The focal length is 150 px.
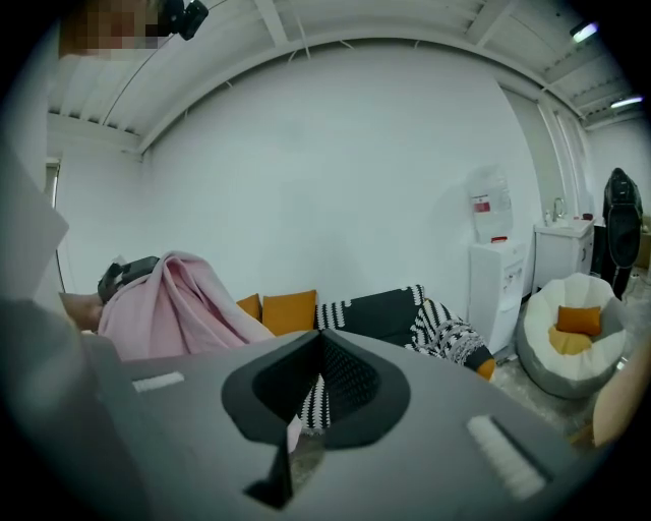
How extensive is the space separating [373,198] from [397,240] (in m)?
0.342

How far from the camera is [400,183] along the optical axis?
963 mm

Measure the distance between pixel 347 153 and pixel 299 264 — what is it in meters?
0.899

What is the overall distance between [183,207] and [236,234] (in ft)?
2.682

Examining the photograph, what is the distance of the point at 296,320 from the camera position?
104.1cm

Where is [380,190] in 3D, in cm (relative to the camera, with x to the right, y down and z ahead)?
(41.6, -47.1, 99.3)

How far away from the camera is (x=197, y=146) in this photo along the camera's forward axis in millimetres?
1142

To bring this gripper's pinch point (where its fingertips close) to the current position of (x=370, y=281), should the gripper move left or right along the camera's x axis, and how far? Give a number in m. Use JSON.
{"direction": "right", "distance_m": 0.372}

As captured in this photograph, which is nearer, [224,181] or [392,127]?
[392,127]

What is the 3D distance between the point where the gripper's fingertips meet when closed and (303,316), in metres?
1.015

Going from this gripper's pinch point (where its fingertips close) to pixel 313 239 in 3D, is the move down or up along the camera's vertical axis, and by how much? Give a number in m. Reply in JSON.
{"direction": "up", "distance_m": 0.185}

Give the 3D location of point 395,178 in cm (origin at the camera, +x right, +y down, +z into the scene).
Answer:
(52.2, -56.3, 96.2)

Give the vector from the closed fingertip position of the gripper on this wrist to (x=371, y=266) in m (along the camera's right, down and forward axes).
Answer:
(0.372, 0.009, 0.984)

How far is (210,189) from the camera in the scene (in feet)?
3.881

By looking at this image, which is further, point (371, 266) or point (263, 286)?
point (263, 286)

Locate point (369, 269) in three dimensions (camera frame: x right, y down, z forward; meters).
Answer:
(0.352, 0.085, 1.097)

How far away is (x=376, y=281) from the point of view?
1.103 m

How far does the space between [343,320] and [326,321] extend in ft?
0.428

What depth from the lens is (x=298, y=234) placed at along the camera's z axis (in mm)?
1128

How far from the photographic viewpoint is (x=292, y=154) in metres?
1.031

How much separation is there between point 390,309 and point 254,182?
1446 mm

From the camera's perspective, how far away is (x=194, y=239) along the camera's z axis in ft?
4.224

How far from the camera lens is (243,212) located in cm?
116.4

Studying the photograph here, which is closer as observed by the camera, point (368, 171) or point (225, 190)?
point (368, 171)

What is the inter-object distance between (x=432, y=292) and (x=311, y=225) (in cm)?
109.3
